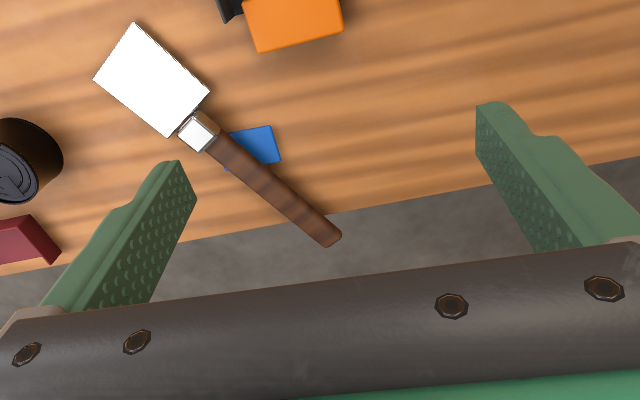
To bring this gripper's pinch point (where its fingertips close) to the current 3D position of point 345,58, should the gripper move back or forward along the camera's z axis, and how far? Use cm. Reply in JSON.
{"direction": "forward", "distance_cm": 18.7}

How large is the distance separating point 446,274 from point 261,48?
0.959 feet

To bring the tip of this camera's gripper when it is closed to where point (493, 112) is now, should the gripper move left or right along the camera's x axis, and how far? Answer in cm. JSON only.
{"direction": "right", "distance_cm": 5.5}

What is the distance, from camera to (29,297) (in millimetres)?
1731

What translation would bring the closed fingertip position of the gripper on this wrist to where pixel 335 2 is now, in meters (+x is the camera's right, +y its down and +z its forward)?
(0.010, -0.130, 0.143)

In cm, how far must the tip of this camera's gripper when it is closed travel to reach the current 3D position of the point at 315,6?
19.3

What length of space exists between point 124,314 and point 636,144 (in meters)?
0.458

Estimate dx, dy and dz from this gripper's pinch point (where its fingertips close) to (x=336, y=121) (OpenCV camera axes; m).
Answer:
(0.014, -0.057, 0.220)

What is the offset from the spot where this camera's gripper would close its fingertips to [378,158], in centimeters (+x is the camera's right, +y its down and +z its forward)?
(5.6, -2.4, 24.1)

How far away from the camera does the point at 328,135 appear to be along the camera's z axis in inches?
14.98

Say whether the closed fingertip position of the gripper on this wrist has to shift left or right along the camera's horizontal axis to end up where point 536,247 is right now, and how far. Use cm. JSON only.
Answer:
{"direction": "right", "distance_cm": 5.4}

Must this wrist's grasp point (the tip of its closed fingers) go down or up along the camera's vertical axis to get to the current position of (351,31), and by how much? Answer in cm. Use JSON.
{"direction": "up", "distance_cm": 12.1}

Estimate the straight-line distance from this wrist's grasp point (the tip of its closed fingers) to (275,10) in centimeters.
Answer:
19.7

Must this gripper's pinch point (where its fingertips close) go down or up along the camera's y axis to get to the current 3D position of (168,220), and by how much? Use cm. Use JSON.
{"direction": "down", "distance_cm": 2.4}

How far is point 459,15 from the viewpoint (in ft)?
1.037

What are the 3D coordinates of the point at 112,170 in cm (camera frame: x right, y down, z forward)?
(-21.5, -3.1, 41.1)

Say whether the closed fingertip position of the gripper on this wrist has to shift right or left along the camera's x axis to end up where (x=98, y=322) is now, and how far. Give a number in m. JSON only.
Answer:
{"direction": "left", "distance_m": 0.041}

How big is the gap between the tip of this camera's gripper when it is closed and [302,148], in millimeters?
241

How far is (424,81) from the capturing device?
347 mm

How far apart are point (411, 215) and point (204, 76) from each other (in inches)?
45.24
